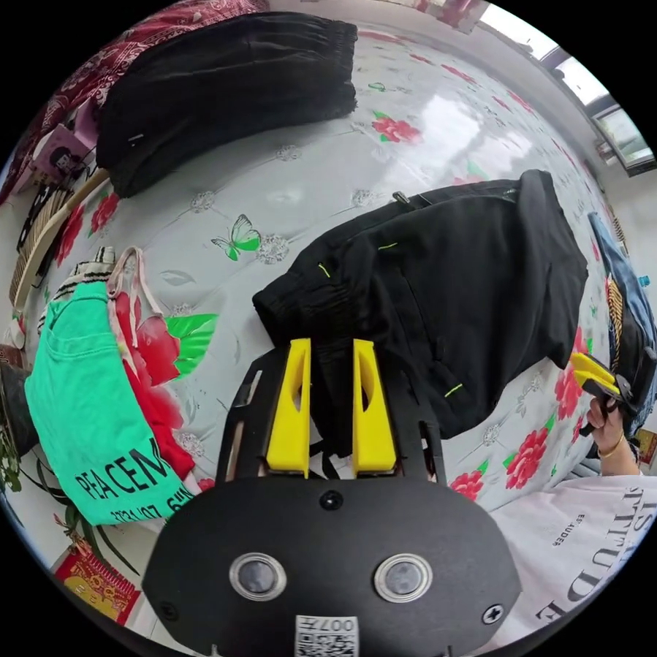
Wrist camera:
**Could you estimate how far the flowered bed cover @ (x=312, y=174) is from the camera (cm)? Return JSON.**
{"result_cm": 18.1}

**depth from camera for point (x=265, y=454)
Give it in cm. Return JSON.**
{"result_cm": 6.0}

**I'd like to know the distance between the flowered bed cover @ (x=312, y=174) and point (x=204, y=378). Give it in cm. Return JSON.**
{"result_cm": 22.8}

**From the camera, how far is point (x=310, y=193) (cm)? Return JSON.**
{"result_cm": 18.0}

